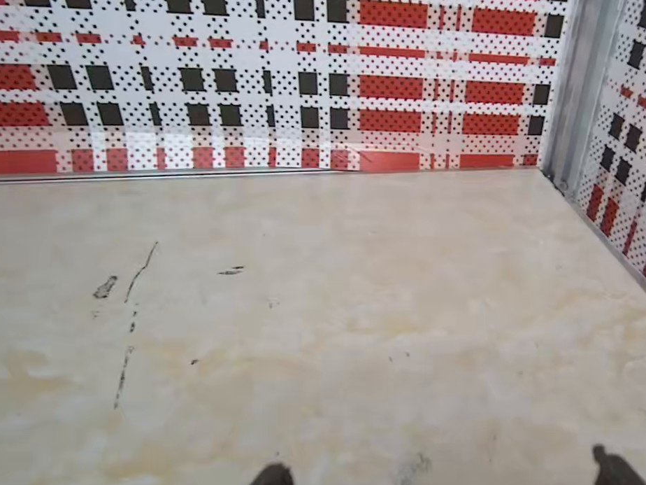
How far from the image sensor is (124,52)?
0.470m

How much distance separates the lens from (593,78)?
427mm

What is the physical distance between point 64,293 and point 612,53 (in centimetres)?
50.2

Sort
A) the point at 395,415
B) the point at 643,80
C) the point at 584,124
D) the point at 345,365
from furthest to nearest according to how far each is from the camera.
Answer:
the point at 584,124
the point at 643,80
the point at 345,365
the point at 395,415

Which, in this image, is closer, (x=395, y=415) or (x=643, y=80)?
(x=395, y=415)

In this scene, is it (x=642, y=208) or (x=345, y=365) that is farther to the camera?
(x=642, y=208)

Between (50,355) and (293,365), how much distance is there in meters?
0.143

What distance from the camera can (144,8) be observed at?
45.0 cm

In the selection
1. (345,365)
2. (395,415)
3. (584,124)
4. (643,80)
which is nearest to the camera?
(395,415)

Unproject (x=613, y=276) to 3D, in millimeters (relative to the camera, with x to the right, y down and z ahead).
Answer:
(227, 26, 328)

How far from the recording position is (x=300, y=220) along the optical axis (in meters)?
0.441

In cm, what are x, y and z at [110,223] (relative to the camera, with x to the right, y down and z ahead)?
(-17.3, -1.6, 45.9)

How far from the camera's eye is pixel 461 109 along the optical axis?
18.95 inches

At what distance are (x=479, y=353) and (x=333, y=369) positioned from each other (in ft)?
0.293

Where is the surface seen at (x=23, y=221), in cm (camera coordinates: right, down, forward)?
(-24.5, -1.8, 47.6)

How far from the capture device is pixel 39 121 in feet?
1.648

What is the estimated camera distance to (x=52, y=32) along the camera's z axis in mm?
464

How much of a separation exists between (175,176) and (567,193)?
419 mm

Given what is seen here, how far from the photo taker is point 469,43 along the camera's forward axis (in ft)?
1.475

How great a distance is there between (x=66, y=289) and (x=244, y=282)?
0.120 metres

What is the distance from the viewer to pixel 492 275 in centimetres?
34.3

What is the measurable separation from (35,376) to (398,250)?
0.782ft

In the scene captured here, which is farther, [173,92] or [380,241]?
[173,92]
